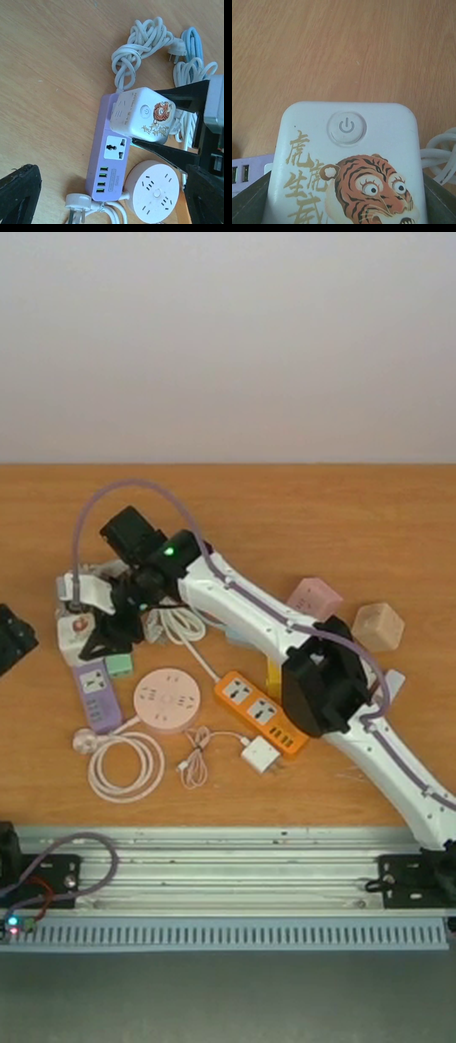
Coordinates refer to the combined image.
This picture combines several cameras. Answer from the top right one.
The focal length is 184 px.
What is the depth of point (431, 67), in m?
0.201
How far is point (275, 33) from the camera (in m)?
0.234
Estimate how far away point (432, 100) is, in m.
0.186
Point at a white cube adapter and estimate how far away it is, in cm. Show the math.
Location: (346, 154)
Endpoints: (273, 162), (420, 162)
Size in the image = 420 - 273 = 147 px
True size ≈ 5.4 cm
Distance = focal length · true size / size in the image = 184 · 5.4 / 147 = 6.8 cm
